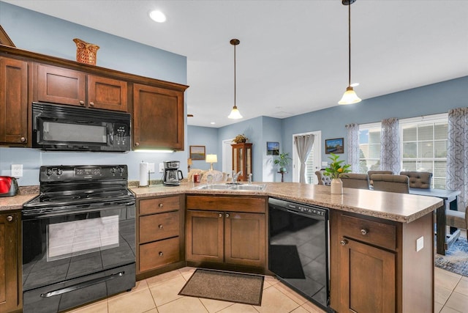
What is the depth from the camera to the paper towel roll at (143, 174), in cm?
254.3
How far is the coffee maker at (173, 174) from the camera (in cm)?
267.6
